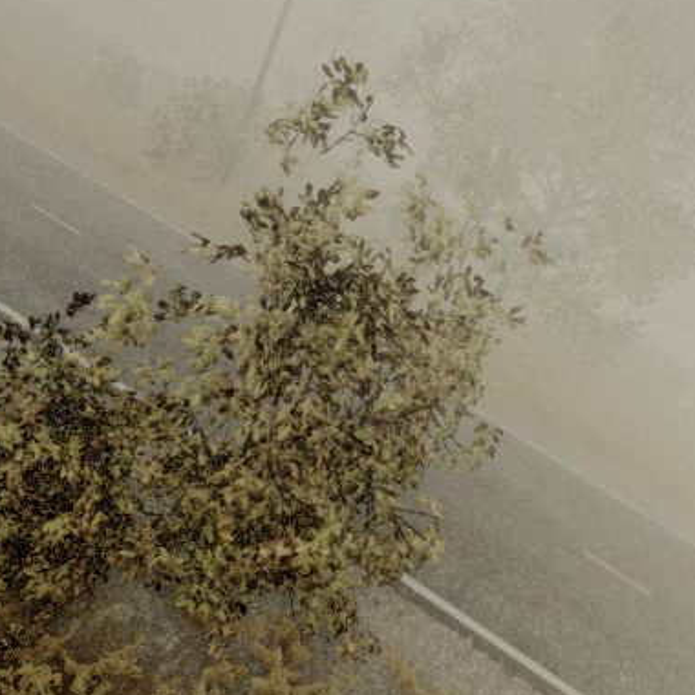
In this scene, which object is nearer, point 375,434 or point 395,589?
point 375,434

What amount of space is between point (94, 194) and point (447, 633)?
586 inches

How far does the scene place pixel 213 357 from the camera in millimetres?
5286

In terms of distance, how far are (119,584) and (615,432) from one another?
52.2 ft

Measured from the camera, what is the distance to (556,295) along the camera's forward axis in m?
17.5

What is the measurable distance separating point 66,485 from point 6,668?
293cm

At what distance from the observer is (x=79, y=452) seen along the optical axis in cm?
481

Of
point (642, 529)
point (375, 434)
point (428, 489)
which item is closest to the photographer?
point (375, 434)

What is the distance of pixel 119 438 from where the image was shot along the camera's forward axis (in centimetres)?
520

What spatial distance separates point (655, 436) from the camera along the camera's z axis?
19.9m

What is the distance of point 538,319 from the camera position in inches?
1041

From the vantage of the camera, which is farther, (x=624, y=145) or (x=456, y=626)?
(x=624, y=145)

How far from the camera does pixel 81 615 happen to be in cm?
672

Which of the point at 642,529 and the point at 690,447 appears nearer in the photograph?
the point at 642,529

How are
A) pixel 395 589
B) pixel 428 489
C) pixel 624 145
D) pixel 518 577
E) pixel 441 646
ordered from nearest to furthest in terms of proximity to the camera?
pixel 441 646 → pixel 395 589 → pixel 518 577 → pixel 428 489 → pixel 624 145

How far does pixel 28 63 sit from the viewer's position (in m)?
27.3

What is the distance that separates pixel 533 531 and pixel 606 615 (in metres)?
1.97

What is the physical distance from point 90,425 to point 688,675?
10.6 m

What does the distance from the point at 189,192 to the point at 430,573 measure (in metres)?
16.9

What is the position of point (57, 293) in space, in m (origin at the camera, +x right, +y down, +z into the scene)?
(-5.77, -1.03, 11.87)

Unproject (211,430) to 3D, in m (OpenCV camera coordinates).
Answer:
(-2.38, 1.50, 10.23)

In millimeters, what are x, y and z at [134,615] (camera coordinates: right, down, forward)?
(-2572, 3266, 6938)
